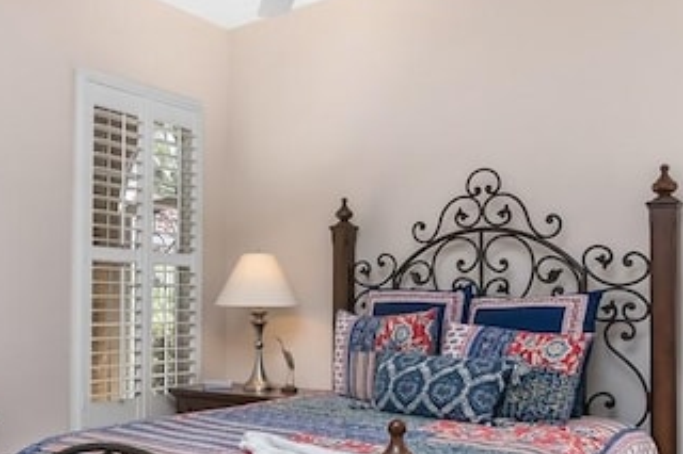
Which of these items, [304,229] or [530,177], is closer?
[530,177]

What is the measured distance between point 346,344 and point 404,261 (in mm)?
631

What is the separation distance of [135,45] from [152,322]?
4.93 feet

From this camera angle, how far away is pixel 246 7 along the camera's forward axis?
4.45 metres

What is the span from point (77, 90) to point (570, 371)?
262cm

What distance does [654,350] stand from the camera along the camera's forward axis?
10.3ft

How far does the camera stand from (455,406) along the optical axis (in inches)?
113

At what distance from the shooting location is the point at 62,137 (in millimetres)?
3692

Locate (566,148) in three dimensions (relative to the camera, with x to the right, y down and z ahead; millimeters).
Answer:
(967, -333, 3565)

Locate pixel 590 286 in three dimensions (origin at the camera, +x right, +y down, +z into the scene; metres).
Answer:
(1.05, 0.27, 3.44)

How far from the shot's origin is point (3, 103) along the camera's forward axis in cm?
344

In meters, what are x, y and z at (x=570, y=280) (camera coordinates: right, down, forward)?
(0.99, 0.24, 3.51)

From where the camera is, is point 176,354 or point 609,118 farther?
point 176,354

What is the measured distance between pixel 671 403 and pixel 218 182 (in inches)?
107

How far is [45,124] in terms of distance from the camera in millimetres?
3621

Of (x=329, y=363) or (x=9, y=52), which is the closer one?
(x=9, y=52)

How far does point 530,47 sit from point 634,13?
438 mm

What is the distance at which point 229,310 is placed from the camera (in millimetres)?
4610

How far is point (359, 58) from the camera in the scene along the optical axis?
13.9ft

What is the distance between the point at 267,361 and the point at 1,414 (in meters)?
1.57

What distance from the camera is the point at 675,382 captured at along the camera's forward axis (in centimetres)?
311
